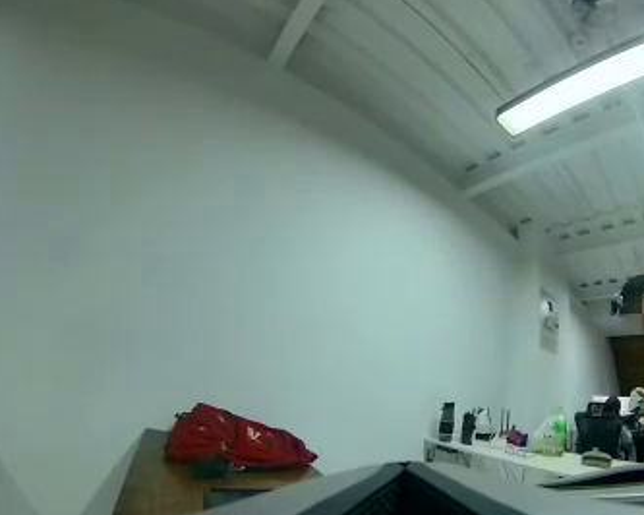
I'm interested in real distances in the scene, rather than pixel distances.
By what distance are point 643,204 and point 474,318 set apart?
2.140 meters

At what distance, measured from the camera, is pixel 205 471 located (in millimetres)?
671

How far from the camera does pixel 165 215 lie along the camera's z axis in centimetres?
127.1

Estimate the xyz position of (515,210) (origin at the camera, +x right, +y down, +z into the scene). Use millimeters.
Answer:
(1926, -575, 2615)

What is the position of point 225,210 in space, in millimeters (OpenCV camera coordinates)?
(-444, -223, 1393)

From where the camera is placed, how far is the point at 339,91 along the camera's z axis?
199.3 centimetres

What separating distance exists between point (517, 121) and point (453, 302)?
49.70 inches

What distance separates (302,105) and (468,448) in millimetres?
2240

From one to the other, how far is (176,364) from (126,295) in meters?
0.340

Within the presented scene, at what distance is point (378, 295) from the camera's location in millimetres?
1649

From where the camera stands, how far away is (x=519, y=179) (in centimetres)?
223.5

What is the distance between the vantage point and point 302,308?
1.427m

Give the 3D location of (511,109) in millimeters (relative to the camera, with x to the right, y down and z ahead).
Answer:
(946, -849, 1330)

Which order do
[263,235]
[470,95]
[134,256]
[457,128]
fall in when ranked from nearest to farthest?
[134,256] → [263,235] → [470,95] → [457,128]

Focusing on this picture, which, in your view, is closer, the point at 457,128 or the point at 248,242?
the point at 248,242

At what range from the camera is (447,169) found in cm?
238.5

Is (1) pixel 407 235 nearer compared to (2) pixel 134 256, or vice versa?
(2) pixel 134 256

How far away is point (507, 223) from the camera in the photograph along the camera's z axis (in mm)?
2717

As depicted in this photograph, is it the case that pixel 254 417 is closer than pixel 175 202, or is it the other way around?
pixel 254 417

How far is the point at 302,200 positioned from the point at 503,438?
193.6 cm

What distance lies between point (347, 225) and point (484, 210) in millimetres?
1612

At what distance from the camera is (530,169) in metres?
1.866

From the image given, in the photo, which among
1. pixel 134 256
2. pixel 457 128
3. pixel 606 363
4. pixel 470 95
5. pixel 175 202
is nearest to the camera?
pixel 134 256
